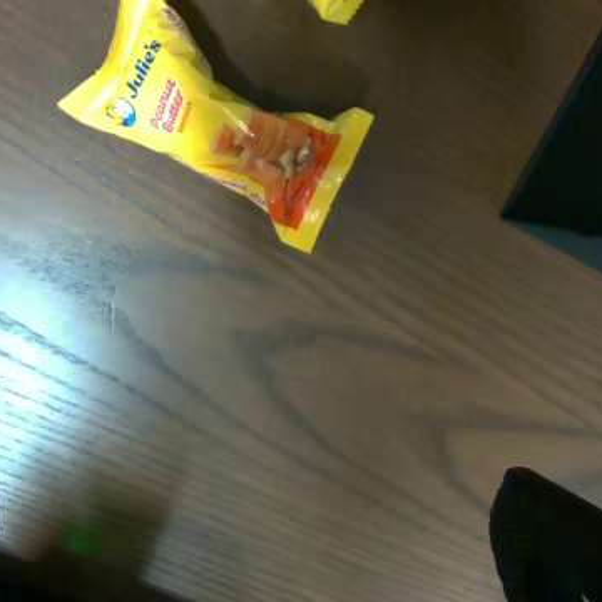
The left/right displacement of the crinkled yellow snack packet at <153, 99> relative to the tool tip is 34 mm left.
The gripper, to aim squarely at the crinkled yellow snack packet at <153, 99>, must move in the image up.
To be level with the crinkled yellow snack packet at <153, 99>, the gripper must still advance 156 mm.
